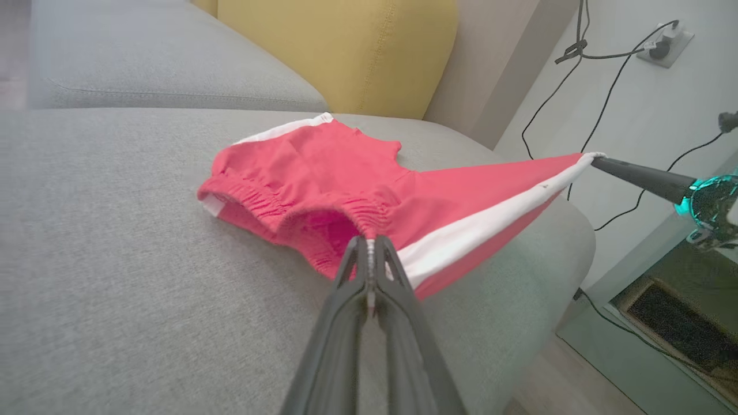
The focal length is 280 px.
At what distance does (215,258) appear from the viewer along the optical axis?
19.9cm

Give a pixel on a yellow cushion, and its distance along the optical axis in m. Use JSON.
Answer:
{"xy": [346, 51], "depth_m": 0.717}

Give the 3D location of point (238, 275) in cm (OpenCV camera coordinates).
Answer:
(-9.2, 3.9, 19.6)

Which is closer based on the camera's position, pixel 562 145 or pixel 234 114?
pixel 234 114

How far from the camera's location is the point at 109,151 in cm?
24.7

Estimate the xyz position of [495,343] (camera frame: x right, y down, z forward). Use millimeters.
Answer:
(118, 116, 260)

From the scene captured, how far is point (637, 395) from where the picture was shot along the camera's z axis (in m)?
0.700

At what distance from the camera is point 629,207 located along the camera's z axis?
791 millimetres

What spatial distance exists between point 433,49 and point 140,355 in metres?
0.864

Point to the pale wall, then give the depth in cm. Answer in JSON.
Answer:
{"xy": [646, 143], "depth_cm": 75.0}

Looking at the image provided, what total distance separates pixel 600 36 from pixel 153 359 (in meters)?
1.158

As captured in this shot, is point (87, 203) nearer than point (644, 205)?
Yes

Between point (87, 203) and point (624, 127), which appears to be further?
point (624, 127)

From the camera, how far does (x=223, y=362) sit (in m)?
0.157

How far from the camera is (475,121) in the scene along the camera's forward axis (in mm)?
839

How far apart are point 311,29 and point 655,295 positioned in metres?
1.152

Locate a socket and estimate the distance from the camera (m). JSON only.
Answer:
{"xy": [663, 37], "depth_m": 0.656}

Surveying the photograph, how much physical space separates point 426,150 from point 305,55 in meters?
0.572

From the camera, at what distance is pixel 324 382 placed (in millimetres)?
55

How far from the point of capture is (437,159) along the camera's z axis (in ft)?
1.602
